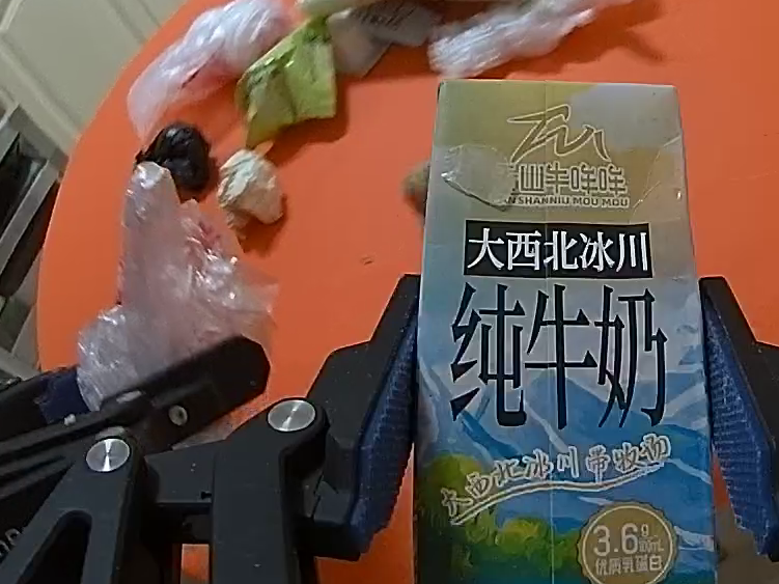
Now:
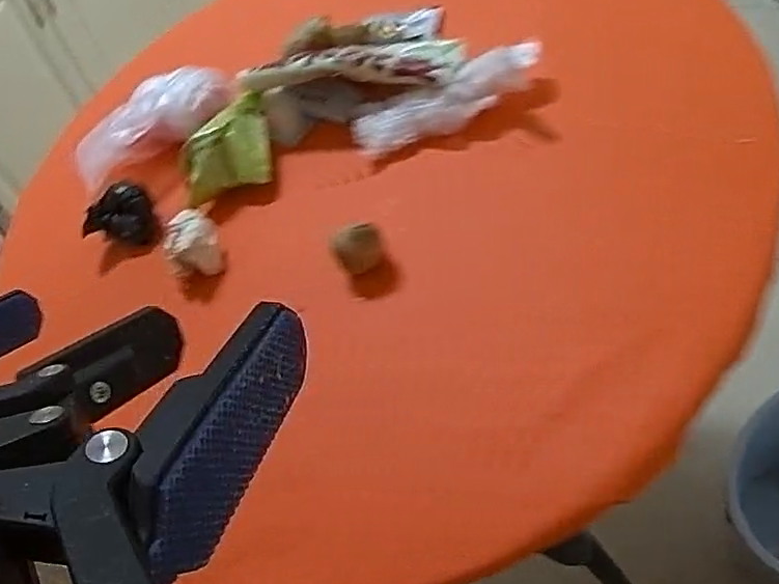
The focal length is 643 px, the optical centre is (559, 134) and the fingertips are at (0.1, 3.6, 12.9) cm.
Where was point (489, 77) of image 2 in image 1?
out of view
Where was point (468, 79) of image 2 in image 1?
out of view
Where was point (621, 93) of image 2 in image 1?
[731, 2]
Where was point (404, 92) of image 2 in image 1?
[486, 10]
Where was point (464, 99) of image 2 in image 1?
[556, 14]
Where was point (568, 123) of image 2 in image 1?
[677, 41]
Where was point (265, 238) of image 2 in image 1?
[330, 179]
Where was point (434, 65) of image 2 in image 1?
out of view
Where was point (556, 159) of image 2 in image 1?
[664, 81]
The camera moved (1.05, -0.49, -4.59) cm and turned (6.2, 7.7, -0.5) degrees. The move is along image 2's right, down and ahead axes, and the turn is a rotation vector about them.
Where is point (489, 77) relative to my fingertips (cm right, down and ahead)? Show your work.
In image 1: out of view, so can't triangulate
Depth by eye: about 35.8 cm
Right of the camera = (x - centre x) * depth / focal length = (489 - 559) * 35.8 / 643 = -3.9 cm
Down from the camera = (y - centre y) * depth / focal length = (77 - 134) * 35.8 / 643 = -3.2 cm
Offset = (right, down, depth) - fingertips = (-3.9, -3.2, 35.8) - (0.1, 3.6, 12.9) = (-4.0, -6.8, 22.9) cm
Between the fingers? no
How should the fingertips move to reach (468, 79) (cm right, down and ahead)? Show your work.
In image 1: out of view, so can't triangulate
Depth by eye: about 35.9 cm
Right of the camera = (x - centre x) * depth / focal length = (468 - 559) * 35.9 / 643 = -5.1 cm
Down from the camera = (y - centre y) * depth / focal length = (79 - 134) * 35.9 / 643 = -3.1 cm
Offset = (right, down, depth) - fingertips = (-5.1, -3.1, 35.9) - (0.1, 3.6, 12.9) = (-5.2, -6.7, 23.0) cm
Between the fingers? no
